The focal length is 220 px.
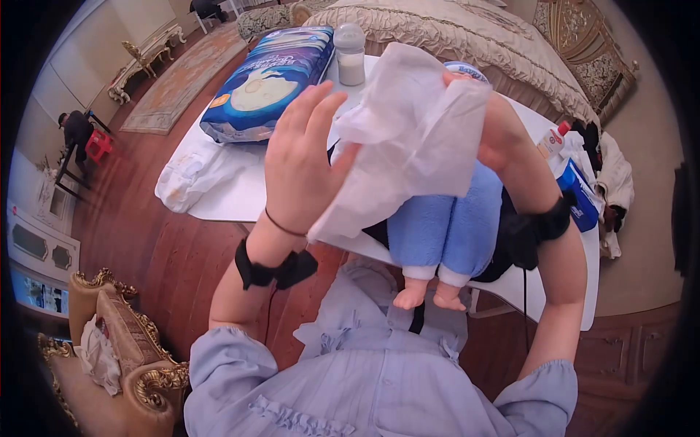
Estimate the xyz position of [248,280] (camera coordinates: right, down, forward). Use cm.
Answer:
(-11.4, 6.8, 22.6)

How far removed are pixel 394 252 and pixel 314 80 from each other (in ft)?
1.199

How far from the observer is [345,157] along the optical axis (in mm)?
225

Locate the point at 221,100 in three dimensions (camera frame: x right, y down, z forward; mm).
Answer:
(-258, -240, 345)

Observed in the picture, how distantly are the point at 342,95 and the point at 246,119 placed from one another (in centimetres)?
22.1

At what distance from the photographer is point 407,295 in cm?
28.1

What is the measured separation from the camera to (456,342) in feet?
1.296

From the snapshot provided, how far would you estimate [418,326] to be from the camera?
1.286 ft

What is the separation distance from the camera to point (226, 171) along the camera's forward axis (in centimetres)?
40.0

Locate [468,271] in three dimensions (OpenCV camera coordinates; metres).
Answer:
(0.167, 0.073, 0.280)

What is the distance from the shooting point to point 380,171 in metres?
0.327

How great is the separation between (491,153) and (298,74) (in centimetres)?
36.6

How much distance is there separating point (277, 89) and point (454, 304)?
1.535 feet

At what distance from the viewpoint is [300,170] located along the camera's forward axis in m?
0.188

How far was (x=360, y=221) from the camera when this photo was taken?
28.5cm

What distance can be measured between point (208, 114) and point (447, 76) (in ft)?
1.379

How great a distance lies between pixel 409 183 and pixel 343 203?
3.37 inches

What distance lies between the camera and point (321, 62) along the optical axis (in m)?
0.402
